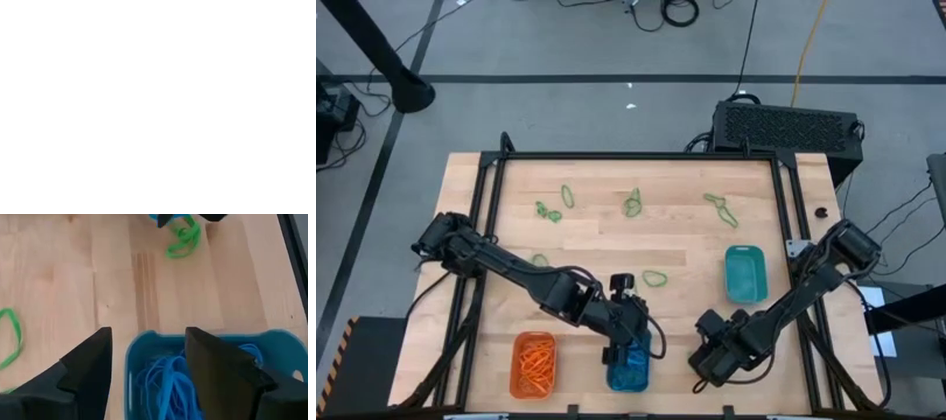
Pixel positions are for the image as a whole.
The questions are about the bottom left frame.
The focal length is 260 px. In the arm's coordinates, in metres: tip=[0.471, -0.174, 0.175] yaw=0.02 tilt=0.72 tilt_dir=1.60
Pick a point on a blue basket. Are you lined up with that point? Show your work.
Blue basket: at (280, 361)
Where the gripper would land if it went straight down: (137, 374)
Offset right in the picture ≈ 0.133 m
Offset up in the picture ≈ 0.009 m
Picture right, in the arm's axes = (cos(yaw), sin(yaw)) = (cos(0.02), sin(0.02)) = (1.000, 0.020)
Picture up, in the arm's axes = (-sin(yaw), cos(yaw)) = (-0.020, 1.000)
Move = offset right × picture right + offset up × picture up = 0.133 × (1.000, 0.020) + 0.009 × (-0.020, 1.000) = (0.133, 0.012) m
Target = tip + move = (0.471, -0.174) + (0.133, 0.012) = (0.604, -0.162) m
Length of the move = √(0.133² + 0.012²) = 0.134 m
Lined up (within 0.02 m)? 0.134 ≥ 0.02, so no
